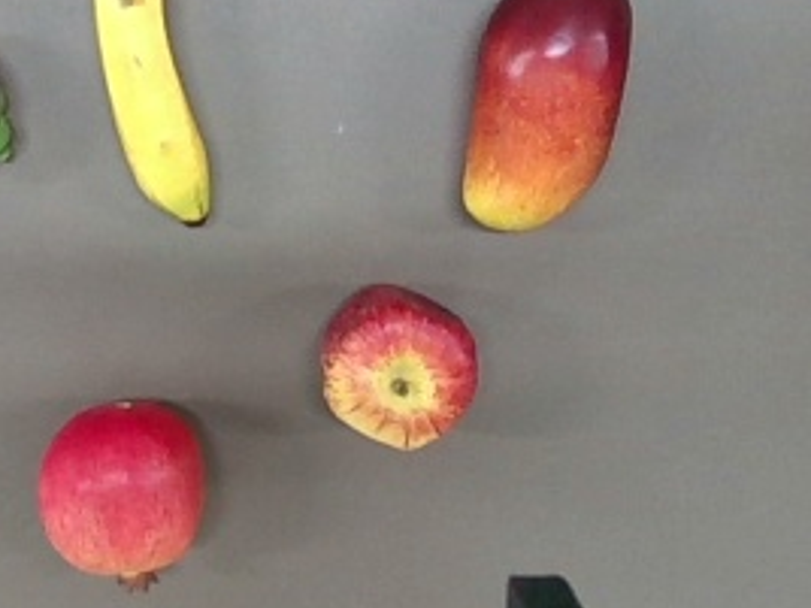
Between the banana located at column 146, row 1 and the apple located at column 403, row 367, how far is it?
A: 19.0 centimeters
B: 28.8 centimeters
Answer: A
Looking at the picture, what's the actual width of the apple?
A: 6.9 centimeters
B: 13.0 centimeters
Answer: A
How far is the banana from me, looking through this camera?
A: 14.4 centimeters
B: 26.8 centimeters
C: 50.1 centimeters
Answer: C
